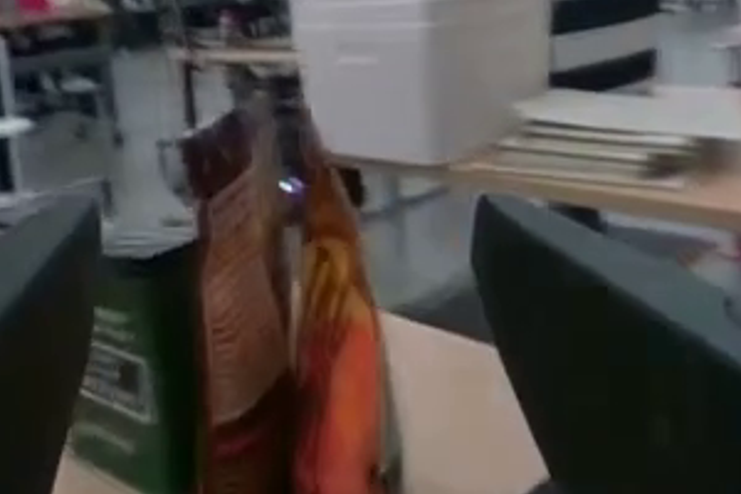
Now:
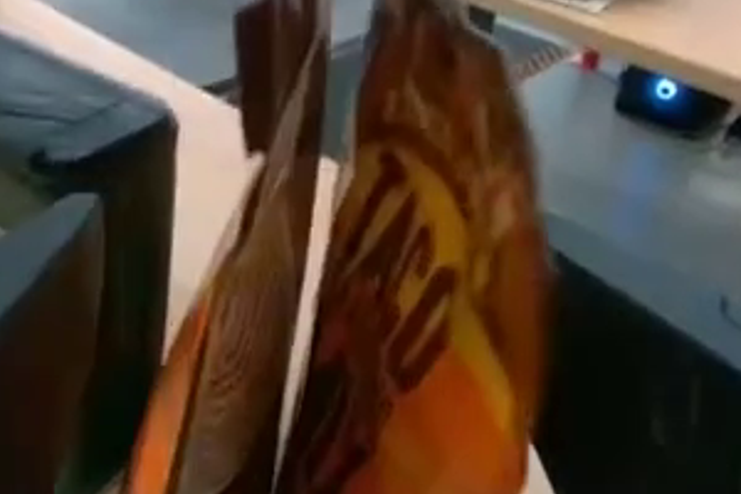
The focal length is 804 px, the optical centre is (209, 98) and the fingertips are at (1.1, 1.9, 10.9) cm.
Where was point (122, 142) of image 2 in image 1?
[175, 250]
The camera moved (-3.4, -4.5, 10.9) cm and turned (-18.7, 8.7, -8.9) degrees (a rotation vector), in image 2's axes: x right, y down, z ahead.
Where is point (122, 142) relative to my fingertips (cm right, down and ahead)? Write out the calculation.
In image 1: (175, 250)
Lens distortion: small
With the camera's turn undone = (175, 250) rotated by (18.7, -8.7, 8.9) degrees = (48, -31)
Disparity in y = -31 − 142 = -173 px
Pixels from centre = -31 − 98 = -129 px
Depth = (focal length × move down − pixels from centre × move ahead) ÷ disparity = (804 × (-4.5) − (-129) × 10.9) ÷ (-173) = (-3618 − (-1406.1)) ÷ (-173) = -2211.9 ÷ (-173) = 12.8 cm
Right of the camera = (x − centre x) × depth ÷ focal length = (122 − 209) × 12.8 ÷ 804 = -1.4 cm
Down from the camera = (y − centre y) × depth ÷ focal length = (142 − 98) × 12.8 ÷ 804 = 0.7 cm
From the fingertips = (right, down, depth) − fingertips = (-1.4, 0.7, 12.8) − (1.1, 1.9, 10.9) = (-2.5, -1.2, 1.9) cm
If I closed now, would that point be between the fingertips? no
